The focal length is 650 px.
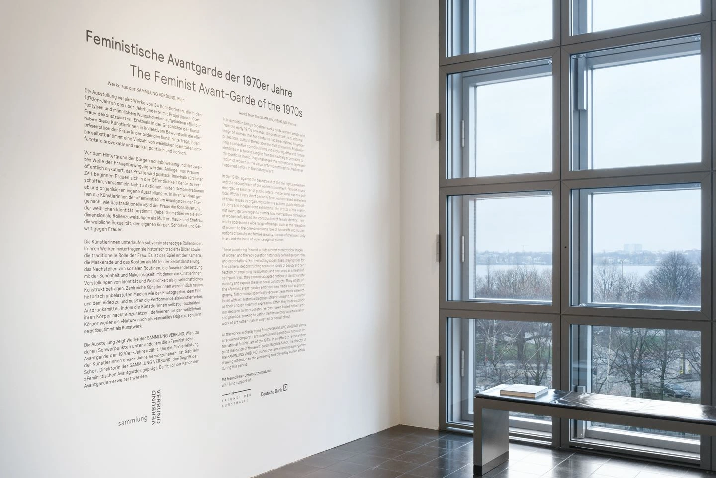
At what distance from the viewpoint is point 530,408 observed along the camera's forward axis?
407cm

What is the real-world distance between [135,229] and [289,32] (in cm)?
187

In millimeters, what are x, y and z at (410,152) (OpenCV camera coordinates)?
(447, -734, 5531)

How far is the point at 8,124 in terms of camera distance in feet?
9.21

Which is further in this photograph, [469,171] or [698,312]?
[469,171]

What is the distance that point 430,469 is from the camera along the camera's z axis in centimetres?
420

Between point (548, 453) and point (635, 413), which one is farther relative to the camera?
point (548, 453)

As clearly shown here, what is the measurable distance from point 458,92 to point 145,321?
3236 mm

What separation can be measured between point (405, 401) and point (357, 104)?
2.49m

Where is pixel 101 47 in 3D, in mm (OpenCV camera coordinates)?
(-1265, -944, 3207)

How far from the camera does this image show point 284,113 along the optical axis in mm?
4359

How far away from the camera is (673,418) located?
357cm

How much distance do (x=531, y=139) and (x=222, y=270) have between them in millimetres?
2636

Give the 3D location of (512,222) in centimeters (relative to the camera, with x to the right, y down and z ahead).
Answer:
(121, -13, 511)

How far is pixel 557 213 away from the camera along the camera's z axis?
15.9 ft

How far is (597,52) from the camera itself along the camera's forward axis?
4.75 meters

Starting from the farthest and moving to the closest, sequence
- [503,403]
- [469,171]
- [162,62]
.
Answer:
1. [469,171]
2. [503,403]
3. [162,62]

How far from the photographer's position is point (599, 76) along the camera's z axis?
477 cm

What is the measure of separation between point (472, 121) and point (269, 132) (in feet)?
6.22

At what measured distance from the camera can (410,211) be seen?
5516 millimetres

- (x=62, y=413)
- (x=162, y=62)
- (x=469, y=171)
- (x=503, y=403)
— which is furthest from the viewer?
(x=469, y=171)

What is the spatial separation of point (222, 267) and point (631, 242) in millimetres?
2868

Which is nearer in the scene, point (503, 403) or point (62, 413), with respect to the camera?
point (62, 413)
